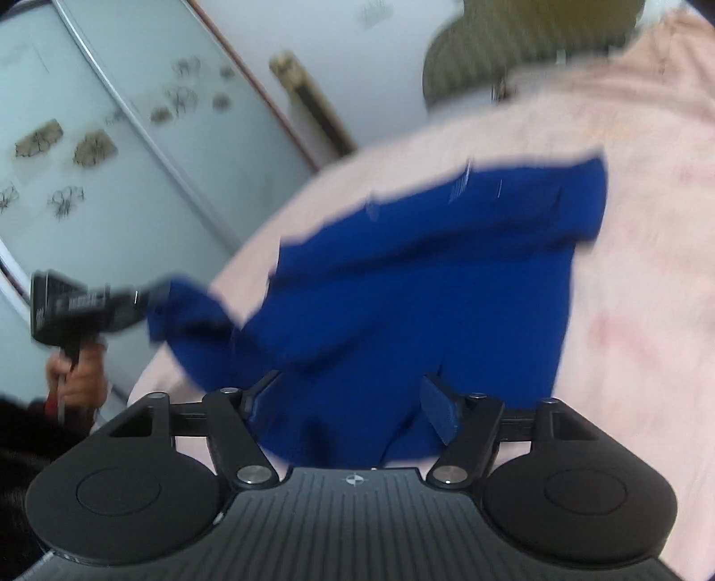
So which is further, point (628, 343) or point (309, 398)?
point (309, 398)
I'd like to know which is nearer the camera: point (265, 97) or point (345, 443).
point (345, 443)
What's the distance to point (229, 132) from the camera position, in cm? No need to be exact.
132 cm
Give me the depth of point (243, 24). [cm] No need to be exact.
124 cm
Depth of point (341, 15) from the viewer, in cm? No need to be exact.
114 cm
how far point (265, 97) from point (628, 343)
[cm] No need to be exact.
190 cm
